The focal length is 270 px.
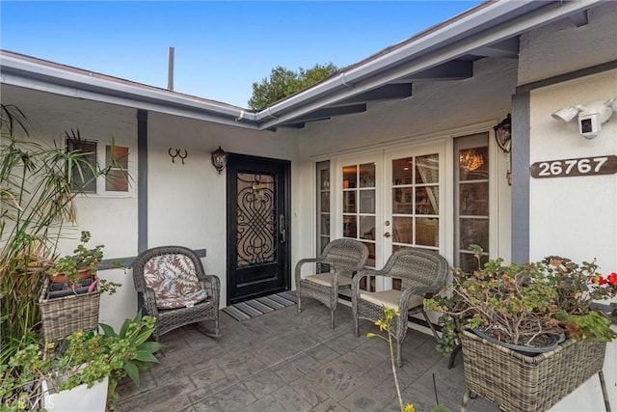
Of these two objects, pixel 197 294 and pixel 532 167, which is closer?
pixel 532 167

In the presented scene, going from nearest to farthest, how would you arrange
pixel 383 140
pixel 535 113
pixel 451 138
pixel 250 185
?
1. pixel 535 113
2. pixel 451 138
3. pixel 383 140
4. pixel 250 185

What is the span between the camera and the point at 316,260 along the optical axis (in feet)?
12.5

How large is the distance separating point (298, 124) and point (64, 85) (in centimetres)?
280

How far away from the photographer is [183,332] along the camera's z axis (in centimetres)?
306

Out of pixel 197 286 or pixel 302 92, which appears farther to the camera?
pixel 197 286

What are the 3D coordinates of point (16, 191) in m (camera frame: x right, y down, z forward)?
(-2.67, -0.13, 2.45)

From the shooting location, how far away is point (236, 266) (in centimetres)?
399

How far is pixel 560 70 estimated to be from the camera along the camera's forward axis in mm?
1635

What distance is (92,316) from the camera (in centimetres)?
211

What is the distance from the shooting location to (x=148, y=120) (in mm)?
3209

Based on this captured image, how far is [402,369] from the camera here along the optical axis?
236 centimetres

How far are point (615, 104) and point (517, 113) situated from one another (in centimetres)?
46

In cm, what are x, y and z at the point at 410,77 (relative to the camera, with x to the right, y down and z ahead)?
(78, -98, 205)

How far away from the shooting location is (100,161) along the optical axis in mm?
2926

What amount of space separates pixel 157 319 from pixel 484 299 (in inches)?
107

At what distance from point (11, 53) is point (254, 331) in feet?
10.1

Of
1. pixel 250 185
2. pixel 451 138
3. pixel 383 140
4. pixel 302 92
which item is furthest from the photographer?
pixel 250 185

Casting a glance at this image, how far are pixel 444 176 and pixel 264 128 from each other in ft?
6.87

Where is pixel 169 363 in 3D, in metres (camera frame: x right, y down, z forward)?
(-1.28, 1.44, 2.46)

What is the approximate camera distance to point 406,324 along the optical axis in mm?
2453

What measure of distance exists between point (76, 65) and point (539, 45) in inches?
138
